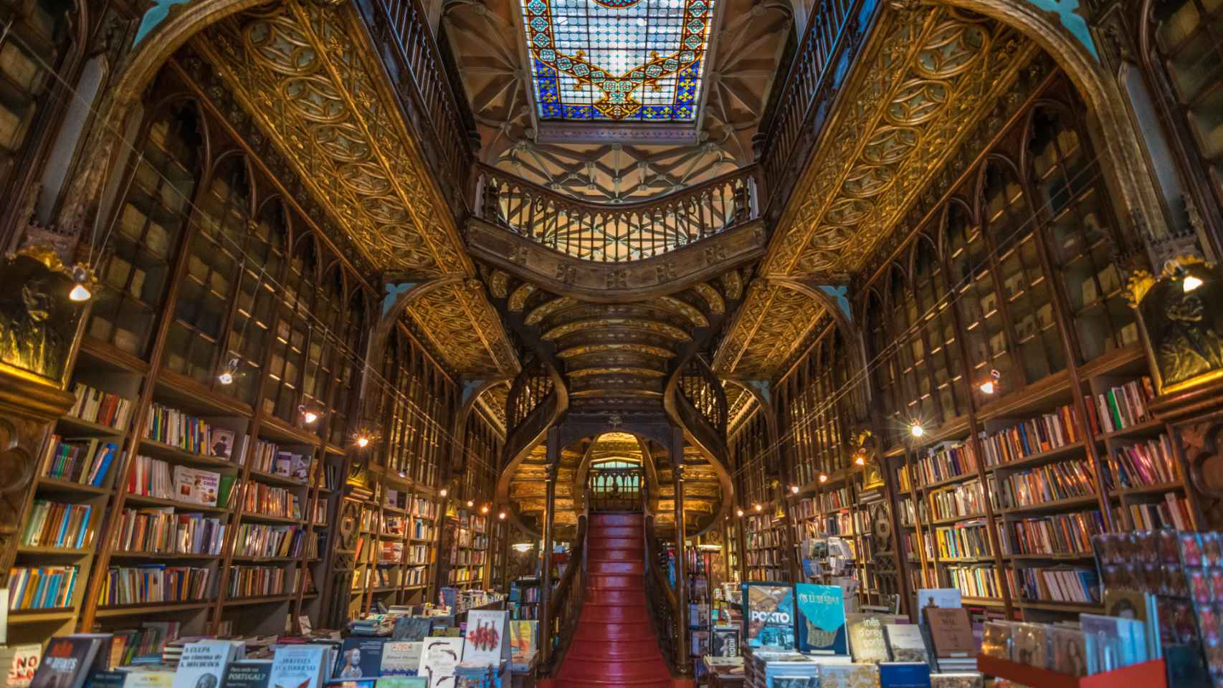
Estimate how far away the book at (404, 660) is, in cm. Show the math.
Endpoints: (381, 658), (420, 658)
Physical span: about 16.1 cm
Apparent span = 420 - 381 = 39 px
Focal length: about 610 px
Distance from the camera = focal length * physical span / apparent span = 610 * 16.1 / 39 = 251.8 cm
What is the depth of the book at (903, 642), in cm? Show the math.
Endpoints: (886, 642), (925, 642)
Physical span: about 15.4 cm
Apparent span = 925 - 886 = 39 px
Distance from the camera = focal length * physical span / apparent span = 610 * 15.4 / 39 = 240.9 cm
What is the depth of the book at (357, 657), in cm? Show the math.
Endpoints: (334, 677), (386, 638)
Physical span: about 26.1 cm
Apparent span = sqrt((386 - 334)^2 + (677 - 638)^2) = 65 px
Distance from the camera = focal length * physical span / apparent span = 610 * 26.1 / 65 = 244.9 cm
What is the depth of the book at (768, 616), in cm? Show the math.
Endpoints: (768, 583), (768, 649)
Physical span: about 29.5 cm
Apparent span = 649 - 583 = 66 px
Distance from the camera = focal length * physical span / apparent span = 610 * 29.5 / 66 = 272.7 cm
